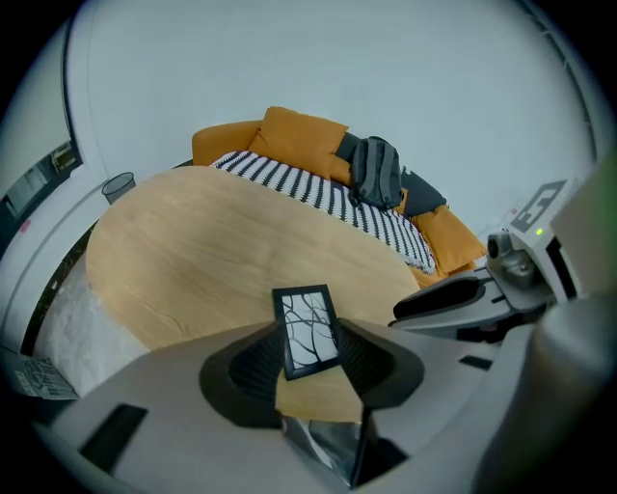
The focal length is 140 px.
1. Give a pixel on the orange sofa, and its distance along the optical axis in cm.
(288, 134), 70.4 centimetres
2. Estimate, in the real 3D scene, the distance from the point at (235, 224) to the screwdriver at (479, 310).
The camera can't see the screwdriver from here.
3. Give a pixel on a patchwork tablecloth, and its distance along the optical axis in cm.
I don't see any patchwork tablecloth in this image.
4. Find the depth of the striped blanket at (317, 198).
The camera is 63.7 centimetres from the striped blanket at (317, 198).
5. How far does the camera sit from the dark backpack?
Roughly 74.4 centimetres.
